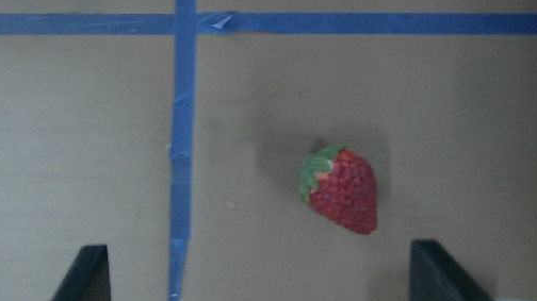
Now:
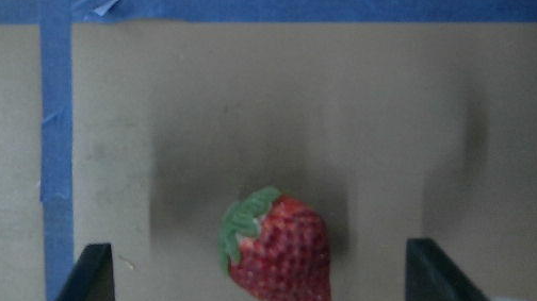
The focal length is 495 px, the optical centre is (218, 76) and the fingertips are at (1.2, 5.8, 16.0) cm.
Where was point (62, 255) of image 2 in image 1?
[183, 197]
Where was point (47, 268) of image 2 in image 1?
[172, 207]
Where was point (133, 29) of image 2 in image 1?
[239, 38]
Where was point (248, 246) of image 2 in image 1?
[324, 177]
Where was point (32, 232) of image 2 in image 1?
[162, 180]
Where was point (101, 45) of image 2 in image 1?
[216, 49]
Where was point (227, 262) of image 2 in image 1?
[309, 190]
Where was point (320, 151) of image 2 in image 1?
[366, 121]
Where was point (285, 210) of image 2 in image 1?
[346, 156]
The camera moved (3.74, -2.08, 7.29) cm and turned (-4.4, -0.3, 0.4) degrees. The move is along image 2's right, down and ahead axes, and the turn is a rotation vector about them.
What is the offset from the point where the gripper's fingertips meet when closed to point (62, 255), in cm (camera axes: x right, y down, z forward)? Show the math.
Match in image 1: (183, 197)
Lens distortion: small
Corrected for the turn = (183, 197) rotated by (4.4, 0.3, -0.4) degrees = (187, 158)
Disparity in x = 187 - 62 = 125 px
Pixels from centre = 187 - 218 = -31 px
Depth = (focal length × move right - pixels from centre × move ahead) / disparity = (495 × 3.74 - (-31) × 7.29) / 125 = (1851.3 - (-225.99)) / 125 = 2077.29 / 125 = 16.6 cm
Right of the camera = (x - centre x) × depth / focal length = (62 - 218) × 16.6 / 495 = -5.2 cm
Down from the camera = (y - centre y) × depth / focal length = (255 - 76) × 16.6 / 495 = 6.0 cm
Offset = (right, down, depth) - fingertips = (-5.2, 6.0, 16.6) - (1.2, 5.8, 16.0) = (-6.4, 0.2, 0.6) cm
Between the fingers? no
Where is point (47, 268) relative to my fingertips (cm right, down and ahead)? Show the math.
Match in image 1: (172, 207)
Lens distortion: small
Corrected for the turn = (172, 207) rotated by (4.4, 0.3, -0.4) degrees = (176, 167)
Disparity in x = 176 - 47 = 129 px
Pixels from centre = 176 - 218 = -42 px
Depth = (focal length × move right - pixels from centre × move ahead) / disparity = (495 × 3.74 - (-42) × 7.29) / 129 = (1851.3 - (-306.18)) / 129 = 2157.48 / 129 = 16.7 cm
Right of the camera = (x - centre x) × depth / focal length = (47 - 218) × 16.7 / 495 = -5.8 cm
Down from the camera = (y - centre y) × depth / focal length = (268 - 76) × 16.7 / 495 = 6.5 cm
Offset = (right, down, depth) - fingertips = (-5.8, 6.5, 16.7) - (1.2, 5.8, 16.0) = (-7.0, 0.7, 0.7) cm
Between the fingers? no
